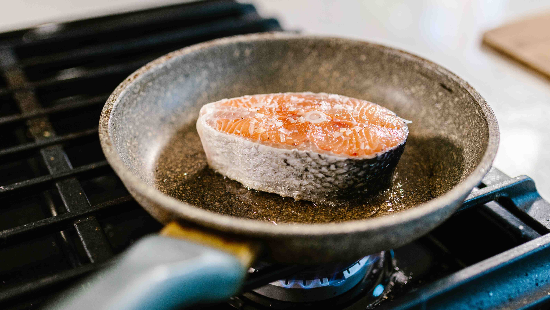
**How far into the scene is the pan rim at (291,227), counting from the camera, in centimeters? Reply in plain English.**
The range from the camera to the pan rim at (291,227) is 24.2 centimeters.

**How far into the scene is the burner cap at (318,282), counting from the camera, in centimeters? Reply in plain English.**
The range from the camera to the burner cap at (318,282) is 31.1 centimeters.

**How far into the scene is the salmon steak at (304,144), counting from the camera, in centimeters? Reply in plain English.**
The range from the camera to the salmon steak at (304,144) is 32.4 centimeters.

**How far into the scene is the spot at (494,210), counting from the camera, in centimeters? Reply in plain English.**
The range from the camera to the spot at (494,210) is 32.9 centimeters.

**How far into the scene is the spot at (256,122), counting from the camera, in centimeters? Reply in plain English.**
The range from the camera to the spot at (256,122) is 34.0 centimeters.

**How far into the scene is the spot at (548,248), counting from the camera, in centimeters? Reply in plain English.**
The range from the camera to the spot at (548,248) is 29.4 centimeters.

